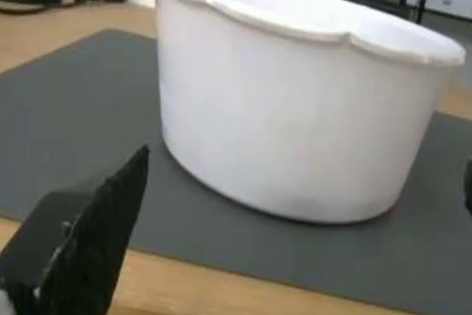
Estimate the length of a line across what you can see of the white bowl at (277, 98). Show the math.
Real size ~ 17.5 cm
Edge pixels: (158, 63), (421, 140)
Size in pixels = sqrt((421 - 158)**2 + (140 - 63)**2) = 274 px
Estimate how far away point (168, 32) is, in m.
0.247
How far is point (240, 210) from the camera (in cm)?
26.7
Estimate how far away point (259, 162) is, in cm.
24.4
